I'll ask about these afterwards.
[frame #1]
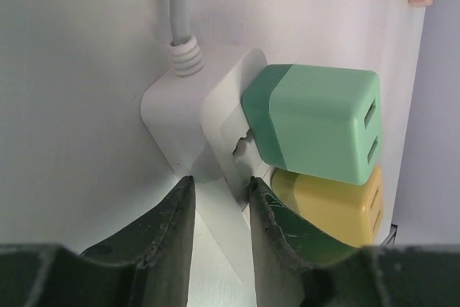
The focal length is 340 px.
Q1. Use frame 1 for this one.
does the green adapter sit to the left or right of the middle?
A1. right

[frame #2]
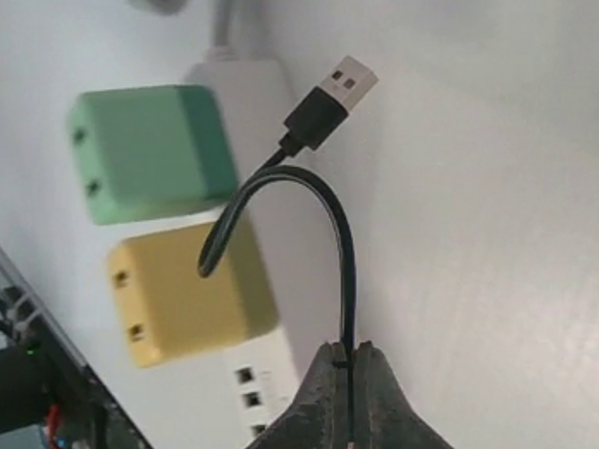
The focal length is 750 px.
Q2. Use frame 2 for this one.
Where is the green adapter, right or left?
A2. left

